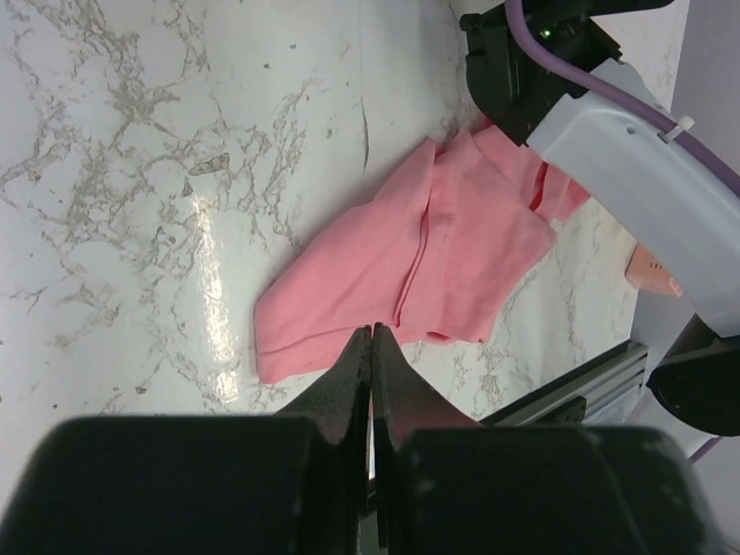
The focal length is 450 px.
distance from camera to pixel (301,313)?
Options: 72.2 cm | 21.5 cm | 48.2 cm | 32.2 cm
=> 32.2 cm
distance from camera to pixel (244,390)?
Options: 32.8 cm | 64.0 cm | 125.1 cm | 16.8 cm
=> 32.8 cm
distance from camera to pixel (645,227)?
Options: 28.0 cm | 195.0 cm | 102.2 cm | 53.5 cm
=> 28.0 cm
